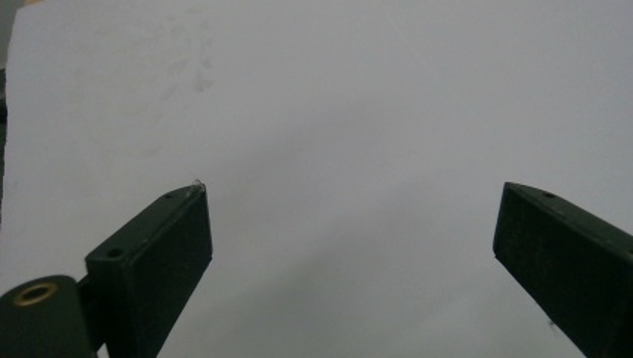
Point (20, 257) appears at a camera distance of 6.1 in.
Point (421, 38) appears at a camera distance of 8.6 in.
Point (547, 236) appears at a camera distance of 3.0 in.
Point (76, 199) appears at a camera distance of 6.7 in.
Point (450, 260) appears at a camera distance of 5.4 in.
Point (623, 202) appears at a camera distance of 5.7 in.
